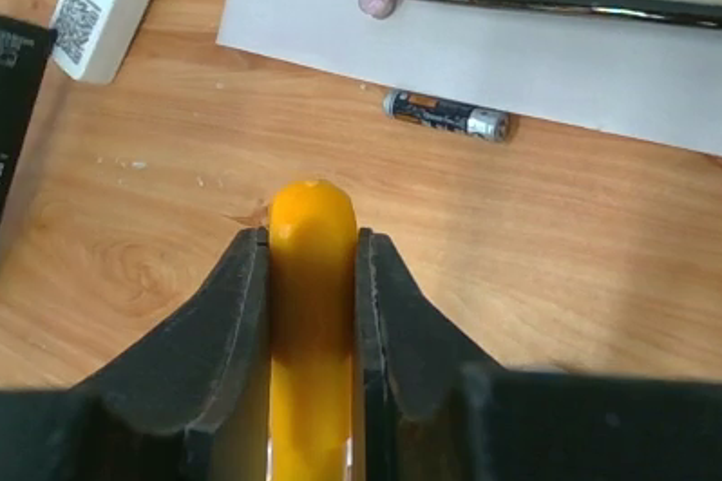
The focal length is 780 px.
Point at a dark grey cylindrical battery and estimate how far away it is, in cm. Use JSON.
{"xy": [453, 116], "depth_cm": 24.9}
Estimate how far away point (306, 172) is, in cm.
28.8
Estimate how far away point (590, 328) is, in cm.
22.1
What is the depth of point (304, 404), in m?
0.140
